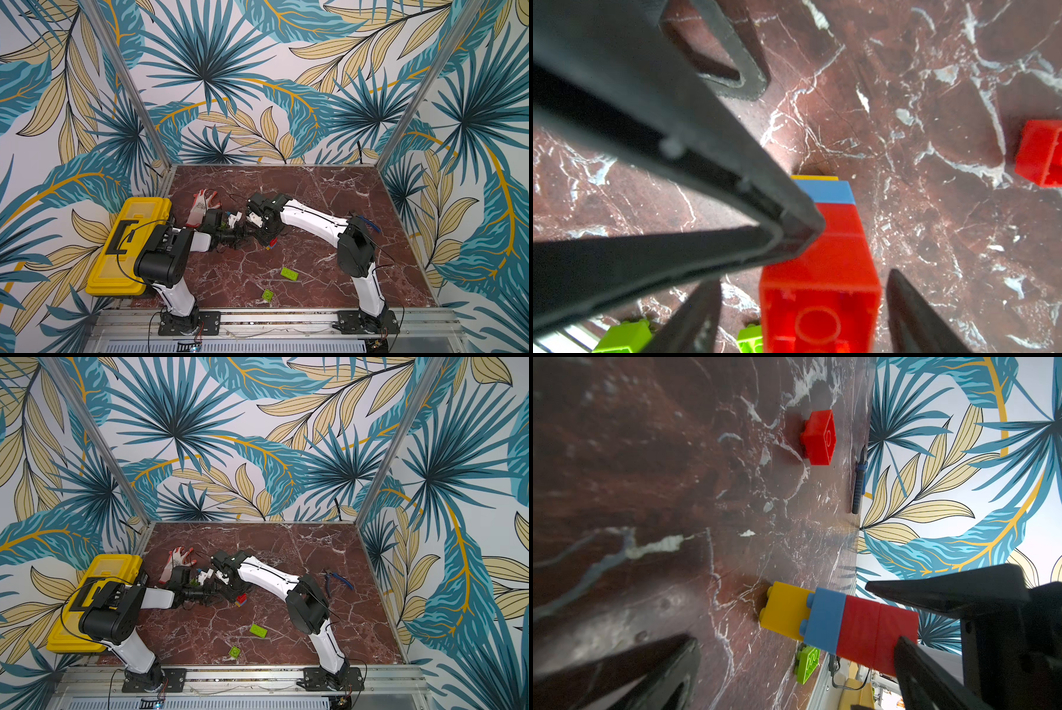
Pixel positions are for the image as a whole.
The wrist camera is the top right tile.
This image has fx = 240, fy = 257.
* **fingertips to the top red brick at (818,286):** 1.4 in
